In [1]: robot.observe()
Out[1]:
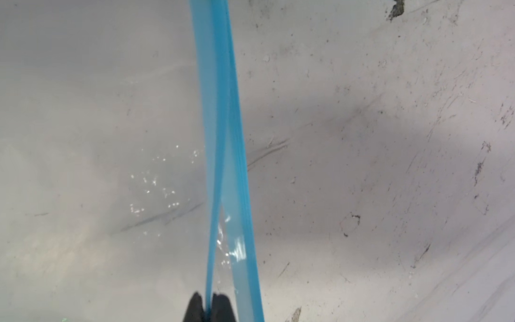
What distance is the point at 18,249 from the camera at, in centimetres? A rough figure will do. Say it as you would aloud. Fourteen centimetres
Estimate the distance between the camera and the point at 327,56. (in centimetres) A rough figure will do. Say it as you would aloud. Twenty-two centimetres
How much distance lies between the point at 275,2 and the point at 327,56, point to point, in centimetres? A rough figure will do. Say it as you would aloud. Five centimetres
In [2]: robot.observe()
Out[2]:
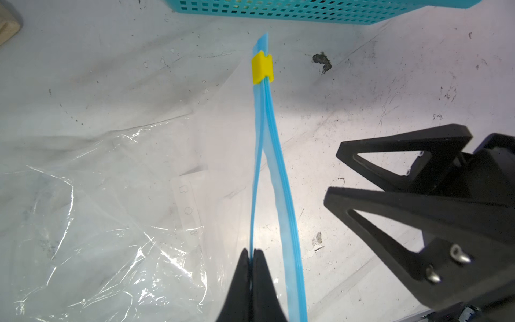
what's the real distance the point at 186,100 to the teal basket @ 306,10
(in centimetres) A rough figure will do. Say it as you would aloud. Seventeen centimetres
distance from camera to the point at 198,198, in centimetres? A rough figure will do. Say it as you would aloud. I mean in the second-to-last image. Nineteen centimetres
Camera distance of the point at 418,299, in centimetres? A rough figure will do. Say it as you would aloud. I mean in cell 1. Forty-one centimetres
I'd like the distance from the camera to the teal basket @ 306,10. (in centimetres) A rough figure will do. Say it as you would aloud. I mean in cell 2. Twenty-one centimetres
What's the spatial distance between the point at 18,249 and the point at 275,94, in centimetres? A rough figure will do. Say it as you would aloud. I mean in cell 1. Sixteen centimetres
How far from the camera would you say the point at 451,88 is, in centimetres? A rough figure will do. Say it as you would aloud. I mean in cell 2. Thirty-two centimetres
